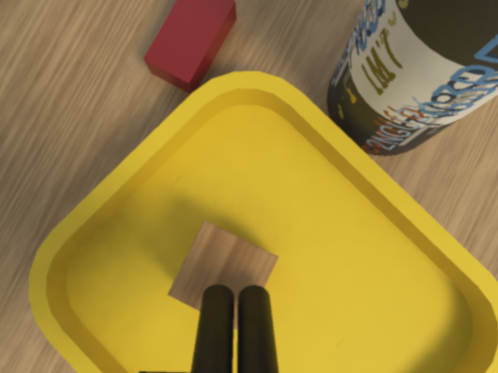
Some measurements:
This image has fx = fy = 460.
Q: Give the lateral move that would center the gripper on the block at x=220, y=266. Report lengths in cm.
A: 0.6 cm to the left.
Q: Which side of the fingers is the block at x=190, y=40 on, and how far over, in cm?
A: 2.1 cm to the left.
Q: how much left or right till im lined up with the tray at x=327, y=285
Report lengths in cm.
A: 4.2 cm to the right.
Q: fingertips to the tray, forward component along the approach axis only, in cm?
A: About 3.7 cm.
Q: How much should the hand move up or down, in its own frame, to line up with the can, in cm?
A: 8.4 cm up.
